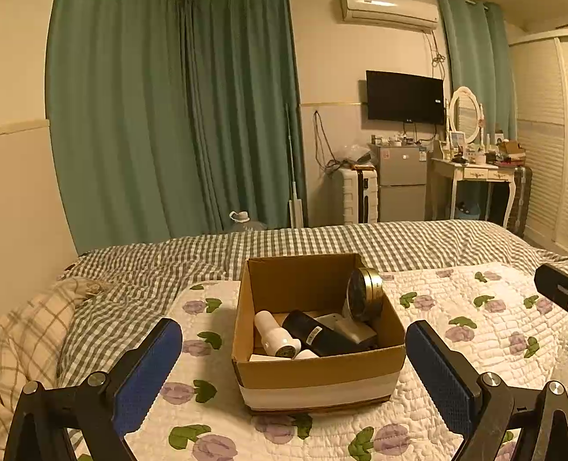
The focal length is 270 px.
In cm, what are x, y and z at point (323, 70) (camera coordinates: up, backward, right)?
(141.9, -209.3, 33.5)

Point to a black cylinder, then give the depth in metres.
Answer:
(317,333), 0.333 metres

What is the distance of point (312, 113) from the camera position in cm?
224.0

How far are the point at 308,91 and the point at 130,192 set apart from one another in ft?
5.49

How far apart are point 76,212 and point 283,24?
7.246 feet

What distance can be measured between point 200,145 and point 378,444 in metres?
2.54

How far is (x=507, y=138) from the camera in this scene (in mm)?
2056

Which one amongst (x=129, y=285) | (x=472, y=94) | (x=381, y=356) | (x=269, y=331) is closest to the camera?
(x=381, y=356)

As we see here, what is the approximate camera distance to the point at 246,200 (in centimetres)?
260.2

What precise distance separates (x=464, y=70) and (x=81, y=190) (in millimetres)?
3131

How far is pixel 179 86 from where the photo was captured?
2092mm

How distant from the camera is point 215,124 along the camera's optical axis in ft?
7.73

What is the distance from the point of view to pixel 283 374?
23.7cm

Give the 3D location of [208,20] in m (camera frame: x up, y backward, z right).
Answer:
(2.018, -1.973, -0.734)

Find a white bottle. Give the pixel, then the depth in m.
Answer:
(275, 335), 0.343 m

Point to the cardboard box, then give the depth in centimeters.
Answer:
(319, 368), 23.6 centimeters

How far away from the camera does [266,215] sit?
2.64 meters

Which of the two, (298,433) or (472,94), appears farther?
(472,94)

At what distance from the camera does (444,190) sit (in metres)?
2.21

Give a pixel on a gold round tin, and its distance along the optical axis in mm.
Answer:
(364,294), 331 mm

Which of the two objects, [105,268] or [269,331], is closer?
[269,331]
